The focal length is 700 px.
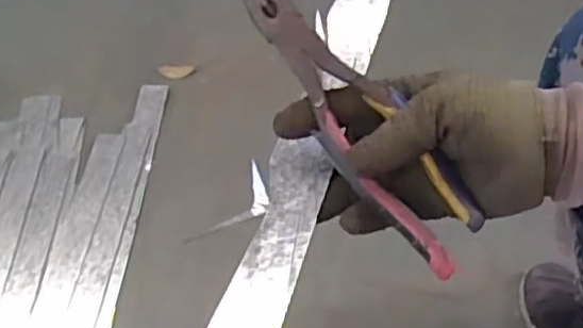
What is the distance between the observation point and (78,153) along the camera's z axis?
1.153 meters

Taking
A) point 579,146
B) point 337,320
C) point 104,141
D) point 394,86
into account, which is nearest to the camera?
point 579,146

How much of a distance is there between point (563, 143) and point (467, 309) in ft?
1.961

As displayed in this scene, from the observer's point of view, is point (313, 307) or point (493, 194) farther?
point (313, 307)

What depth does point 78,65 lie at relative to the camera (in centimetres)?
122.4

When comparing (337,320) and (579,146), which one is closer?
(579,146)

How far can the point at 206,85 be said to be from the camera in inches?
48.77

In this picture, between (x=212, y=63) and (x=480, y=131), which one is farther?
(x=212, y=63)

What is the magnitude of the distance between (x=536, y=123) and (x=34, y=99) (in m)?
0.994

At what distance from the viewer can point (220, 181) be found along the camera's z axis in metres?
1.180

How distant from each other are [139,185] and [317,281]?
0.334m

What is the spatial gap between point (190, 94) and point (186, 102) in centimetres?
1.8

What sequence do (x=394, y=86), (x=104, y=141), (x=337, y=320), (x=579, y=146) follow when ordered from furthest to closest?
(x=104, y=141), (x=337, y=320), (x=394, y=86), (x=579, y=146)

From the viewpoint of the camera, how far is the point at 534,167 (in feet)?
1.300

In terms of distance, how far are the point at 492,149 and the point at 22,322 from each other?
815 millimetres

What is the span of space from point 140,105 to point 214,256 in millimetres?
301

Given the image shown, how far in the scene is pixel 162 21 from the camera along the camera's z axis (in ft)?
4.045

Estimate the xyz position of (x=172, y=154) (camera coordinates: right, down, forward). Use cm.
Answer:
(-18.7, -1.3, 117.0)

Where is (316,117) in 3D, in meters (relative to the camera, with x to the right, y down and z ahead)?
(0.016, -0.028, 0.434)

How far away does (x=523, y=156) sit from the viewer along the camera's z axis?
39.2 centimetres

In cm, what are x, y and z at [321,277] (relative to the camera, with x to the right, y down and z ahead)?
(4.3, 15.6, 96.1)

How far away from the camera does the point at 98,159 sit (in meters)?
1.146

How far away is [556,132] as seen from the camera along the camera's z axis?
0.391m
